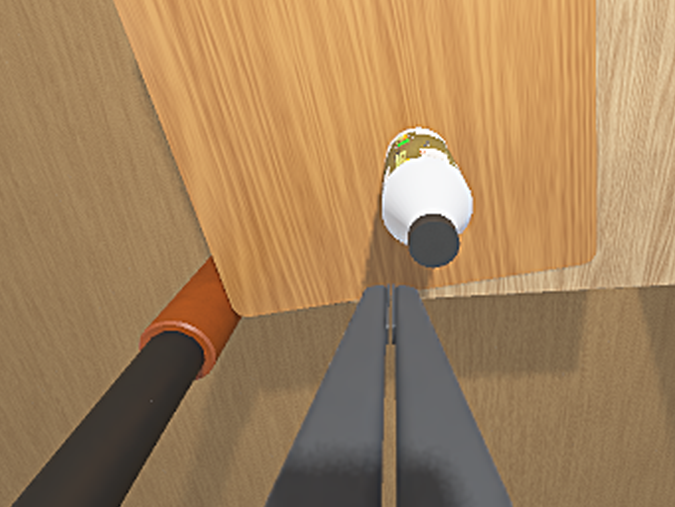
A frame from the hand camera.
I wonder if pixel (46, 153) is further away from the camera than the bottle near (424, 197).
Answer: Yes
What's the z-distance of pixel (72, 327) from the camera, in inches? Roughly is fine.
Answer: The camera is 57in from pixel (72, 327).
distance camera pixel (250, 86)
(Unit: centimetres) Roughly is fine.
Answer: About 40cm from the camera.
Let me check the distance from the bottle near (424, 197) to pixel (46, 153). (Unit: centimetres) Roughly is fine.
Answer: 124cm
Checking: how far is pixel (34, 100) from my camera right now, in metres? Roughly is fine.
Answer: 1.12m or so.
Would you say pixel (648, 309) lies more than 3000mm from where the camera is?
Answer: No
